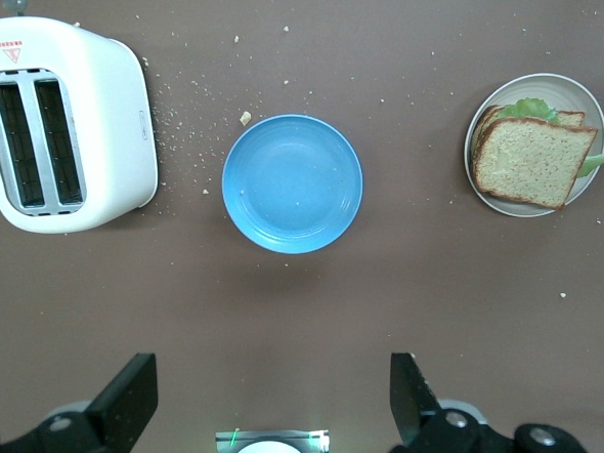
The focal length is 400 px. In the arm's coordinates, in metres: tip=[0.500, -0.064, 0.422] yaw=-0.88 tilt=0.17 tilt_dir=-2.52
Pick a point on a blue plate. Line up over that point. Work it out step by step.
Blue plate: pixel (293, 176)
Where the gripper would land: (296, 180)
Offset right in the picture ≈ -0.005 m
Offset up in the picture ≈ 0.005 m
Picture right, in the arm's axes = (cos(yaw), sin(yaw)) = (cos(-0.88), sin(-0.88)) = (0.637, -0.771)
Picture up, in the arm's axes = (-sin(yaw), cos(yaw)) = (0.771, 0.637)
Move = offset right · picture right + offset up · picture up = -0.005 · (0.637, -0.771) + 0.005 · (0.771, 0.637) = (0.001, 0.007) m
New position = tip + move = (0.500, -0.064) + (0.001, 0.007) = (0.501, -0.057) m
Length of the move = √(0.001² + 0.007²) = 0.007 m
Lined up to begin with (within 0.02 m)? 0.007 < 0.02, so yes
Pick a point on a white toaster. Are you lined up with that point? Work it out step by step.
White toaster: pixel (58, 101)
Where the gripper would land: (296, 180)
Offset right in the picture ≈ -0.247 m
Offset up in the picture ≈ 0.113 m
Picture right, in the arm's axes = (cos(yaw), sin(yaw)) = (cos(-0.88), sin(-0.88)) = (0.637, -0.771)
Picture up, in the arm's axes = (-sin(yaw), cos(yaw)) = (0.771, 0.637)
Move = offset right · picture right + offset up · picture up = -0.247 · (0.637, -0.771) + 0.113 · (0.771, 0.637) = (-0.070, 0.262) m
New position = tip + move = (0.500, -0.064) + (-0.070, 0.262) = (0.430, 0.198) m
Length of the move = √((-0.070)² + 0.262²) = 0.271 m
Lined up (within 0.02 m)? 0.271 ≥ 0.02, so no
